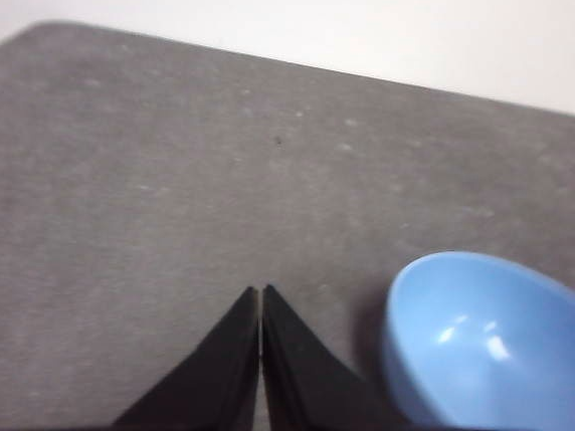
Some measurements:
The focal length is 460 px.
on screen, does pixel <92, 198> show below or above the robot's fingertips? Above
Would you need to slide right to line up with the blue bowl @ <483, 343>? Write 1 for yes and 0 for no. 1
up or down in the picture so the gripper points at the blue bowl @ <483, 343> Down
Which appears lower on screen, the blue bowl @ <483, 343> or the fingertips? The blue bowl @ <483, 343>
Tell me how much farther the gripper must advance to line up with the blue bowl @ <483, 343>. Roughly 12.4 cm
